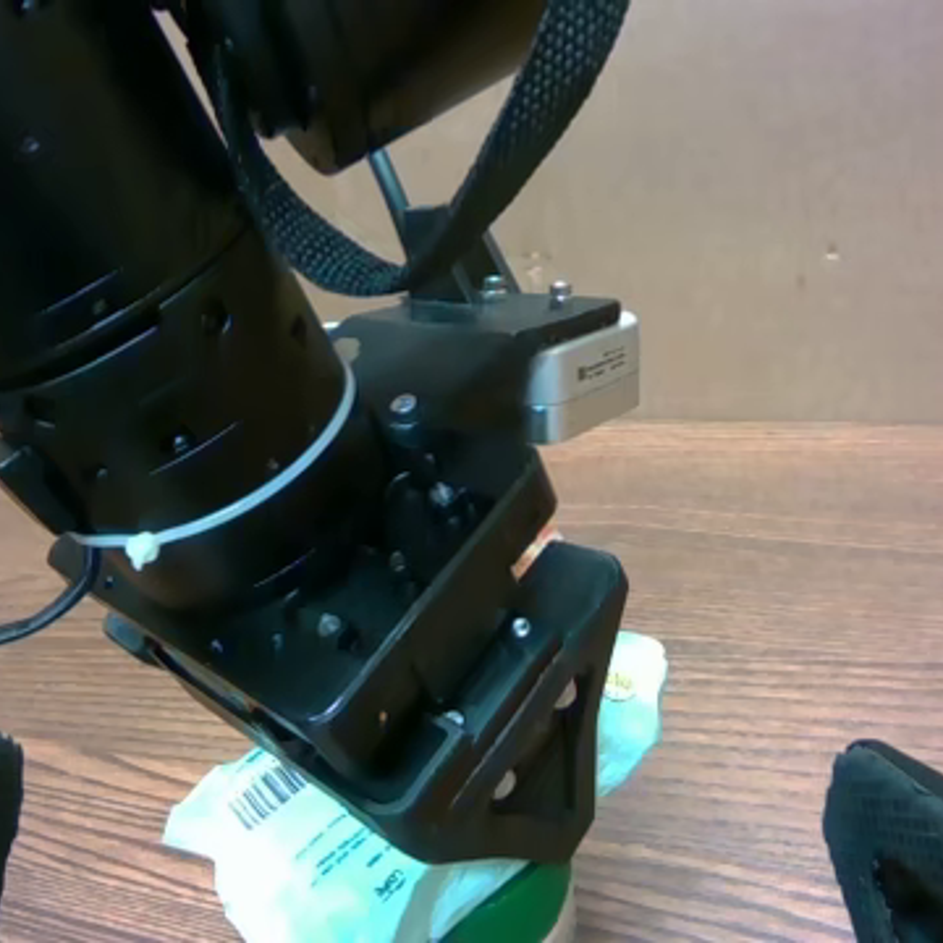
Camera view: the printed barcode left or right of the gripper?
Left

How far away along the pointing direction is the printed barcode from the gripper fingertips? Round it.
~7 cm

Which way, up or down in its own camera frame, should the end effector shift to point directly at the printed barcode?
Down

